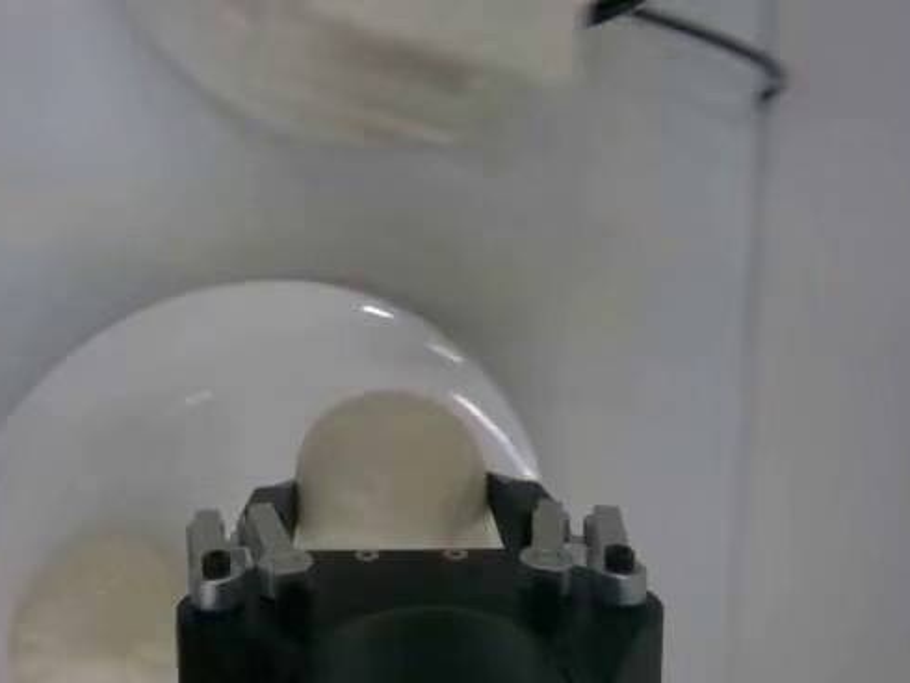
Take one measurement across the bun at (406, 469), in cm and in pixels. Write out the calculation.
Real span: about 7.2 cm
Endpoints: (296, 471), (486, 468)
Apparent span = sqrt((486 - 296)^2 + (471 - 468)^2) = 190 px
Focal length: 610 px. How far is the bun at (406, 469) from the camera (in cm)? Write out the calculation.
Depth = focal length * real span / apparent span = 610 * 7.2 / 190 = 23.1 cm
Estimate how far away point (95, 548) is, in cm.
29.5
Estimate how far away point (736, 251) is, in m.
0.432
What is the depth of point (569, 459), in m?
0.386
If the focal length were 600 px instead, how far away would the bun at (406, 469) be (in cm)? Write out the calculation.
Depth = focal length * real span / apparent span = 600 * 7.2 / 190 = 22.7 cm
